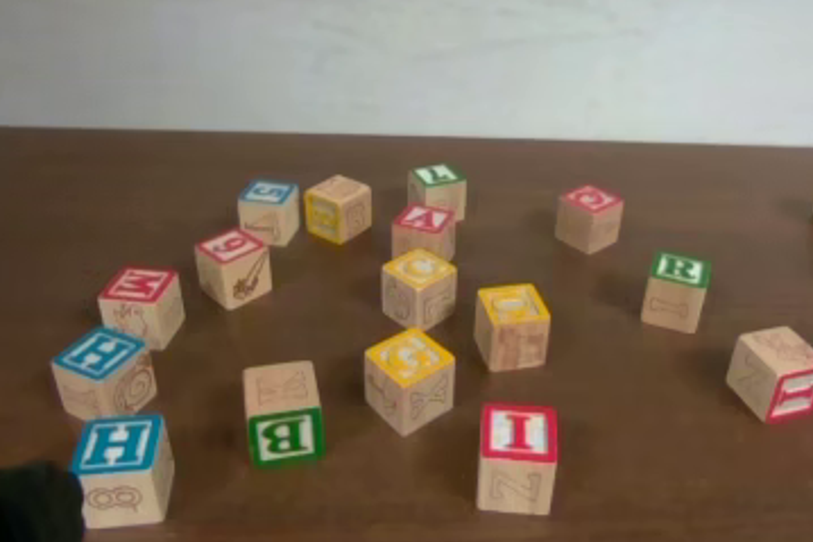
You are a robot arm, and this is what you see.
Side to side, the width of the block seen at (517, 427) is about 2.9 centimetres.
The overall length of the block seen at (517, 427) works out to 4.2 centimetres.
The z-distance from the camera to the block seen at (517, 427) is 29.4 centimetres.
